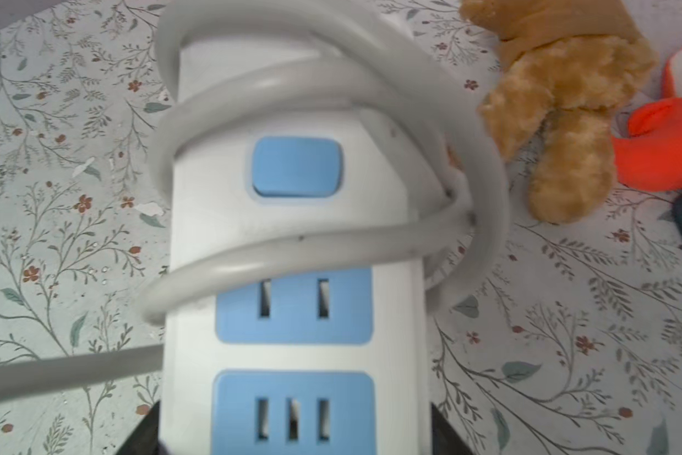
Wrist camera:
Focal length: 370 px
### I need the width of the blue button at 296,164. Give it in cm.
1.2 centimetres

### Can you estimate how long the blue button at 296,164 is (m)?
0.019 metres

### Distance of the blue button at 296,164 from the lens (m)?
0.078 metres

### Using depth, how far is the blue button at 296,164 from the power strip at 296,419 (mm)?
47 millimetres

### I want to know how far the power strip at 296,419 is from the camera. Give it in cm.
7.2 centimetres

